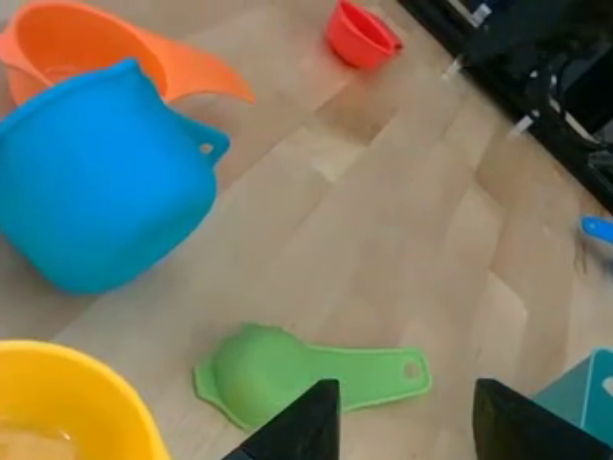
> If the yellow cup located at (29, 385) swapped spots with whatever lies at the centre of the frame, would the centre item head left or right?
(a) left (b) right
a
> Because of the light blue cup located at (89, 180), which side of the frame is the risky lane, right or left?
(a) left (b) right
a
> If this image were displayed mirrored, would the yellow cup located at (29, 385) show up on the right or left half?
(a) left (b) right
b
